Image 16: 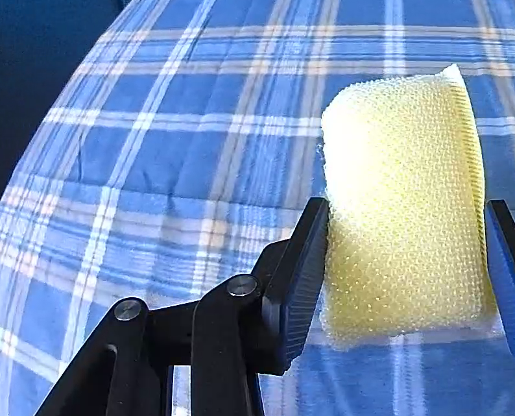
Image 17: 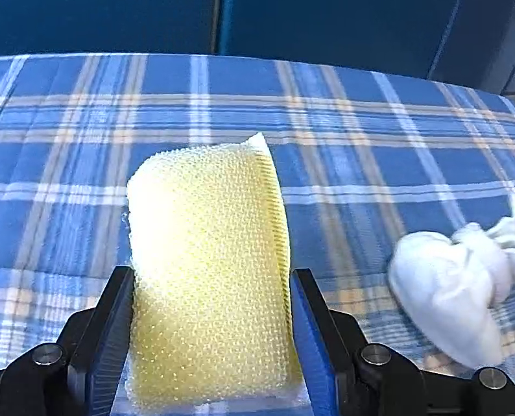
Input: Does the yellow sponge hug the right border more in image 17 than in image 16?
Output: No
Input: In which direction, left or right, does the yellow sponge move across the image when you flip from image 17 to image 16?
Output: Right
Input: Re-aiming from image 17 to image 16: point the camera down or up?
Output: Down
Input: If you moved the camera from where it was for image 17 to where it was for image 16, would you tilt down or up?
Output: Down
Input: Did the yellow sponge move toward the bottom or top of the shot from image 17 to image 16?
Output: Top
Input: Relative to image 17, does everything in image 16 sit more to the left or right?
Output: Right
